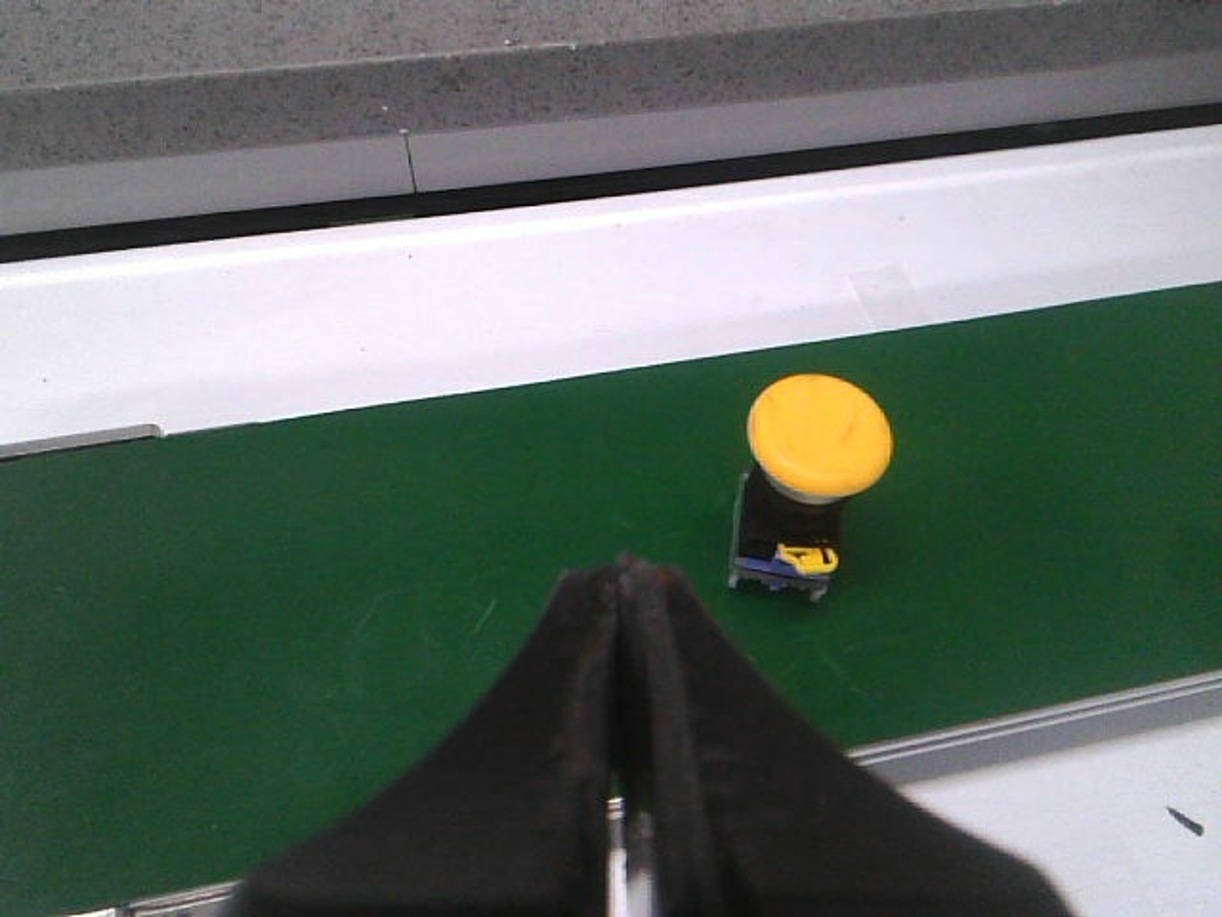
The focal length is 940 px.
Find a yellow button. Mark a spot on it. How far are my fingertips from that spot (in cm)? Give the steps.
Where the fingertips would meet: pixel (609, 687), depth ≈ 11.6 cm
Yellow button: pixel (816, 430), depth ≈ 25.6 cm
Ahead = object depth − fingertip depth = 25.6 − 11.6 = 14.0 cm
Right of the fingertips ≈ 5.6 cm
Down from the fingertips ≈ -3.0 cm
Distance = √(ahead² + right² + down²) = √(14.0² + 5.6² + (-3.0)²) = 15.4 cm
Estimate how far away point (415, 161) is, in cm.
47.4
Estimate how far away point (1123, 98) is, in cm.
54.5
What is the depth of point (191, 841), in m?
0.259
